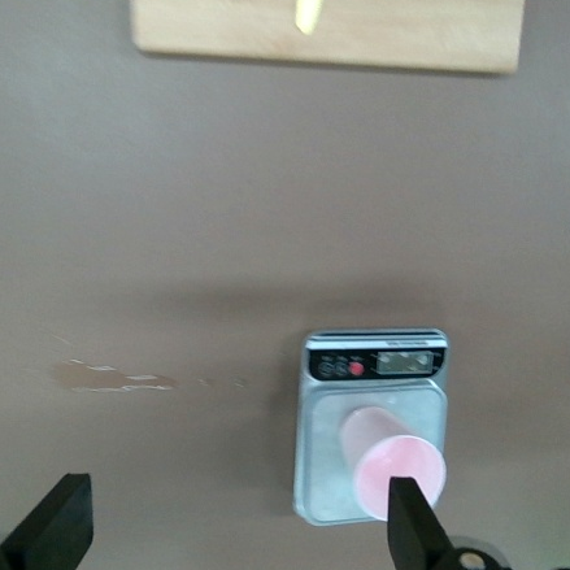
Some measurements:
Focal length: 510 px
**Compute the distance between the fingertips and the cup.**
26.2 cm.

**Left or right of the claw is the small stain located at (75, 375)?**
Left.

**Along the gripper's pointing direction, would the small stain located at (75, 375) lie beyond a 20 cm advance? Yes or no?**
Yes.

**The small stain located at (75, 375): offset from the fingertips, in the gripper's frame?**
17.3 cm left, 3.6 cm down, 29.6 cm forward.

